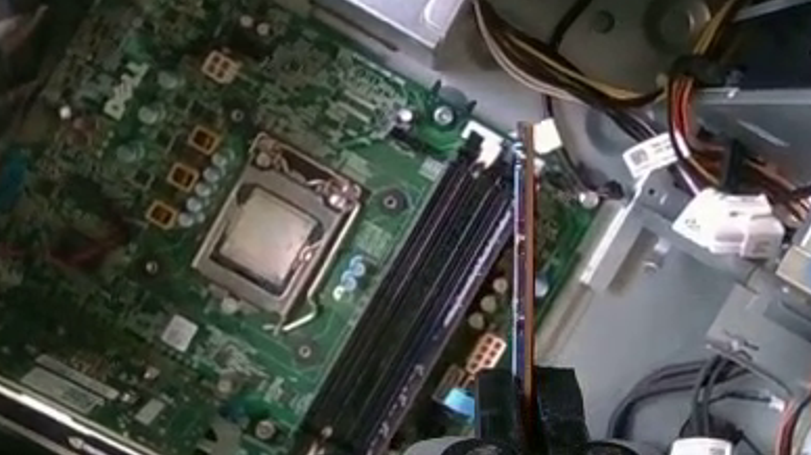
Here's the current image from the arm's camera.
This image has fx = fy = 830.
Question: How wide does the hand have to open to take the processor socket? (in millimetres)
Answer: 49mm.

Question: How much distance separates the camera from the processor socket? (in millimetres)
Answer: 350mm.

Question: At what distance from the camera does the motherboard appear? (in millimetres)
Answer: 351mm.

